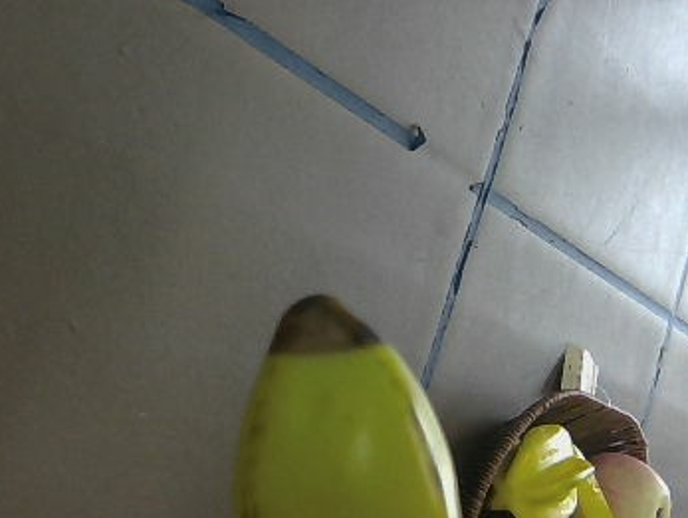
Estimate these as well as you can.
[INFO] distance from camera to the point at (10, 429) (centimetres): 39
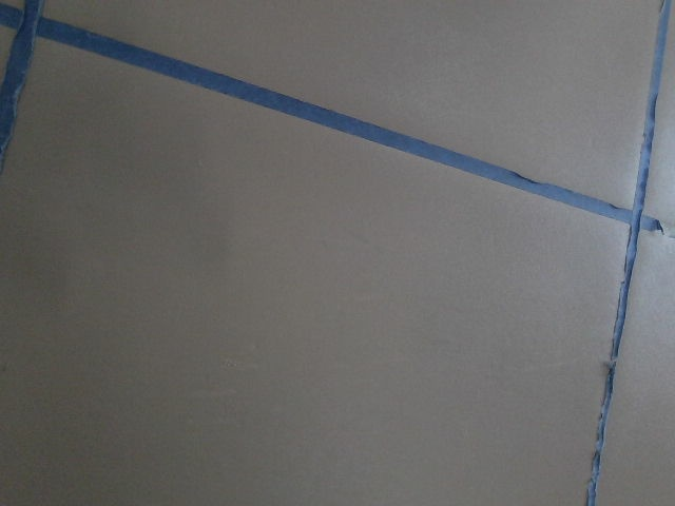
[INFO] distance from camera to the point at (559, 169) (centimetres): 34
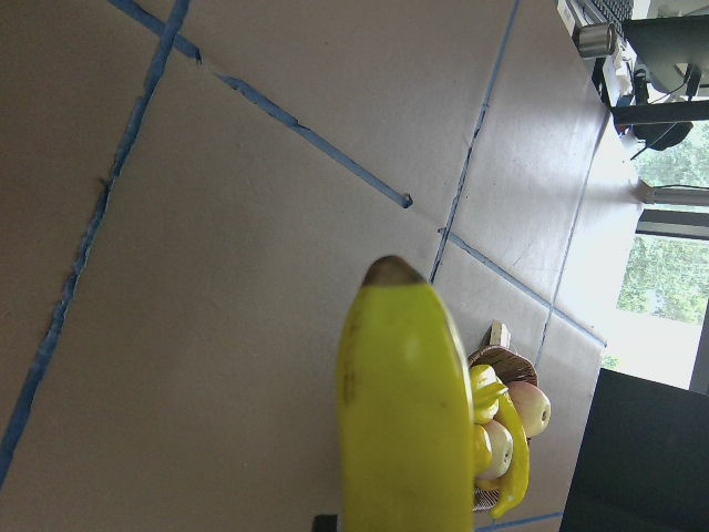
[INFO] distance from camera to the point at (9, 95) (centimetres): 29
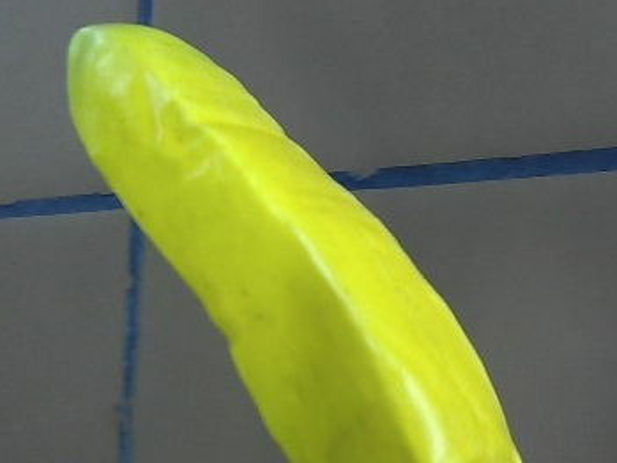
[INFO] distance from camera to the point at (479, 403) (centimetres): 15
